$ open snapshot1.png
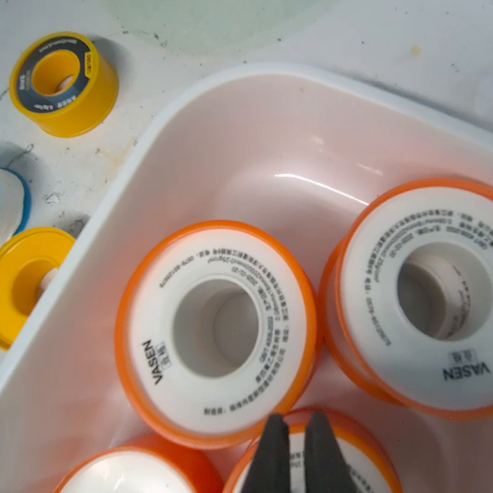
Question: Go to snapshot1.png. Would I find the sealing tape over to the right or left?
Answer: Left

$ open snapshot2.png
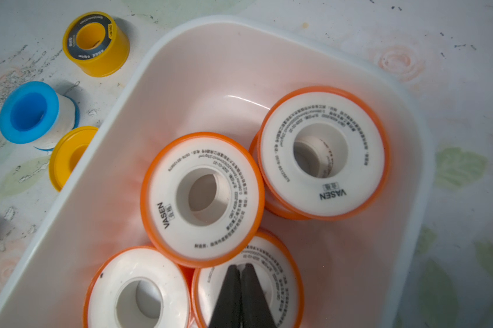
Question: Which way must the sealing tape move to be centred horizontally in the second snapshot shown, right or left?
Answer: Left

